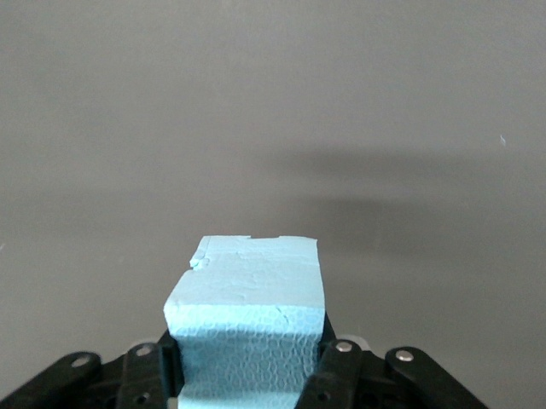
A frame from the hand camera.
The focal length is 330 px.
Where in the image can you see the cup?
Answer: can't see any cup
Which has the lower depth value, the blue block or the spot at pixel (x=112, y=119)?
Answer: blue block
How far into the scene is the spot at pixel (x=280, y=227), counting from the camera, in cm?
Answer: 45.9
